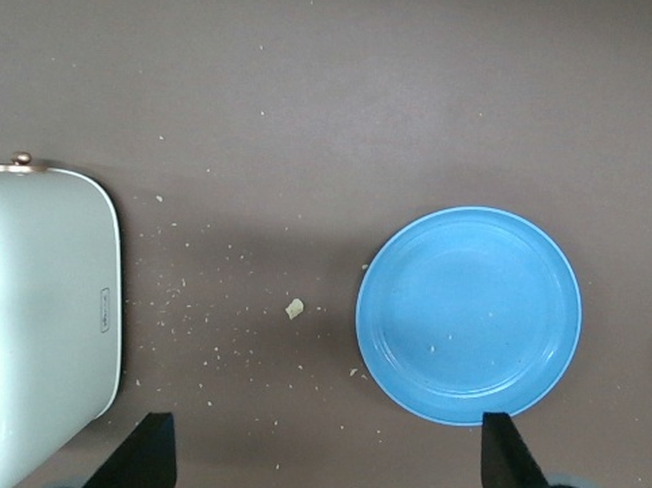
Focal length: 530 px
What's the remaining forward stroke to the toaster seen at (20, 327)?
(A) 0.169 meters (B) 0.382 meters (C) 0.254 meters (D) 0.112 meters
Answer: A
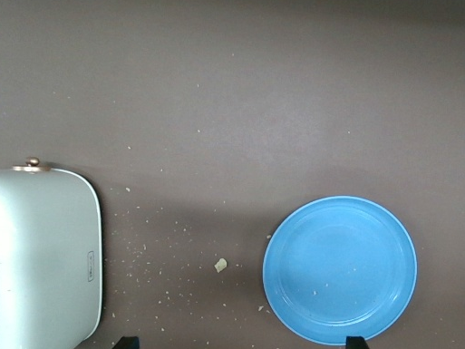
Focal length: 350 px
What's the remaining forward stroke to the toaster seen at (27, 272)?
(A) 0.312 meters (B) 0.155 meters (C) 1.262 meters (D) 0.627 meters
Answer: B
